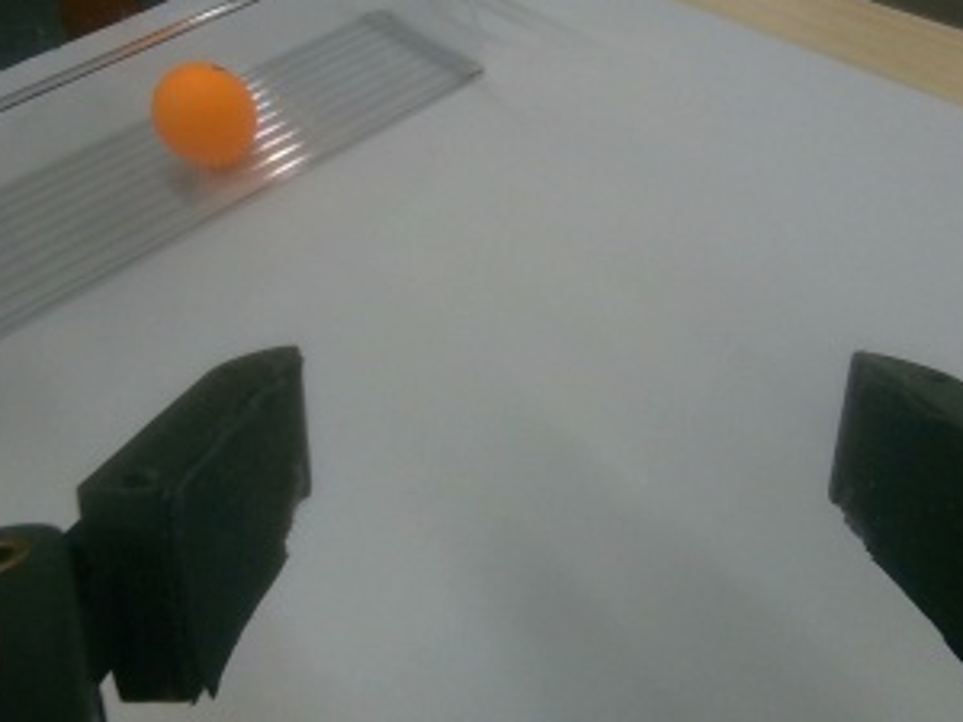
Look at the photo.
> From this photo, how wide is the ball located at [203, 110]? (Unit: cm)
~3.9 cm
